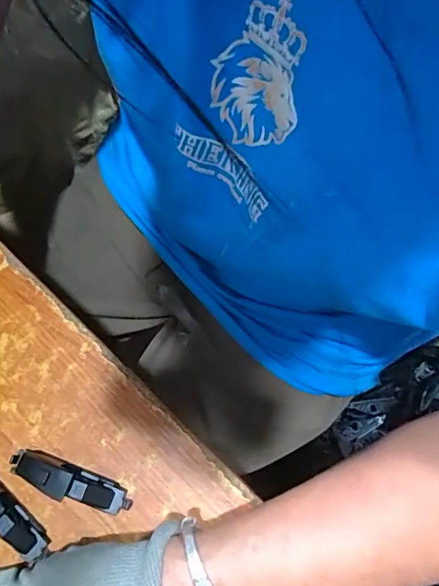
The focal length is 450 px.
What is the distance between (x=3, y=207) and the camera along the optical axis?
0.581 metres

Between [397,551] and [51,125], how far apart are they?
1.696 ft

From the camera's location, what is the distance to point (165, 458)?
30.0 centimetres

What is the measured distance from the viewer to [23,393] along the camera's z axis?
31.3 centimetres

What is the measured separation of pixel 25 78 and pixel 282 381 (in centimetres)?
37.9

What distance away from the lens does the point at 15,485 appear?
29.6cm

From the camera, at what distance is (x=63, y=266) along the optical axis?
0.484 m

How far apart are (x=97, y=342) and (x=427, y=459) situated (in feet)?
0.733

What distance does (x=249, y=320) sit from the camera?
40.5 centimetres

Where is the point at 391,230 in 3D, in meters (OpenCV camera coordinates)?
(0.082, -0.030, 0.218)

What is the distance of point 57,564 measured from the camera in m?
0.247

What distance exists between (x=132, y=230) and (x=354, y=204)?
0.287m

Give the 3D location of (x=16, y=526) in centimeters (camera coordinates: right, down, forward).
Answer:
(-12.7, 14.5, 27.3)

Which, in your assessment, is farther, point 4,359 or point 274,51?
point 4,359

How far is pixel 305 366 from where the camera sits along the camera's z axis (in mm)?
406

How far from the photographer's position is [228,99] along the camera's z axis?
26.1 cm

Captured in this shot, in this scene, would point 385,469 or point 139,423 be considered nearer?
point 385,469

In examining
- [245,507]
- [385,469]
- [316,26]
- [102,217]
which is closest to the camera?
[316,26]

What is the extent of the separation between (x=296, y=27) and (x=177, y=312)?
28.1cm

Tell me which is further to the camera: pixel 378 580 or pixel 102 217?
pixel 102 217

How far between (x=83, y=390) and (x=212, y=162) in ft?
0.587

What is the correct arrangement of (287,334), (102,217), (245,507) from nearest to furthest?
(245,507), (287,334), (102,217)

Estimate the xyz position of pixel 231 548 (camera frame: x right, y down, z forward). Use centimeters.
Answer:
(0.7, 13.8, 23.7)
